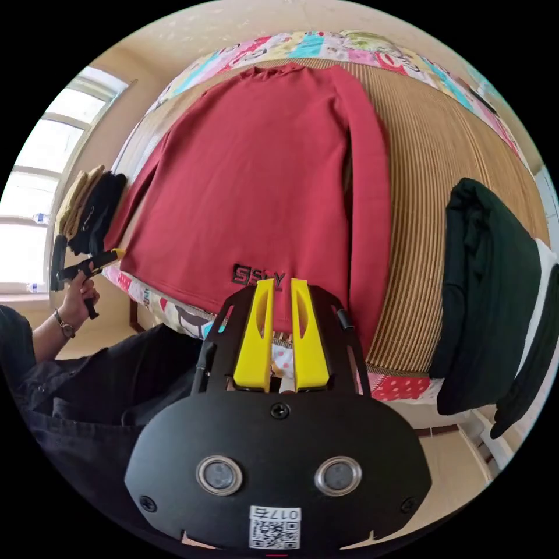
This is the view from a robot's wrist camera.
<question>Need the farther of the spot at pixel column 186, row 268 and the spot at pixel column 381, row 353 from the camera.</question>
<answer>The spot at pixel column 186, row 268</answer>
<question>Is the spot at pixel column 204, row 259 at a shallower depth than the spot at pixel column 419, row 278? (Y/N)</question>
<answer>N</answer>
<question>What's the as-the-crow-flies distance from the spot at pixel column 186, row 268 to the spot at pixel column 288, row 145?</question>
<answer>24.2 cm</answer>
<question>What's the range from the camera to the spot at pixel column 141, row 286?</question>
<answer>26.5 cm</answer>
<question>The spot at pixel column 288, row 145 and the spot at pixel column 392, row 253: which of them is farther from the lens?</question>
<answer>The spot at pixel column 288, row 145</answer>
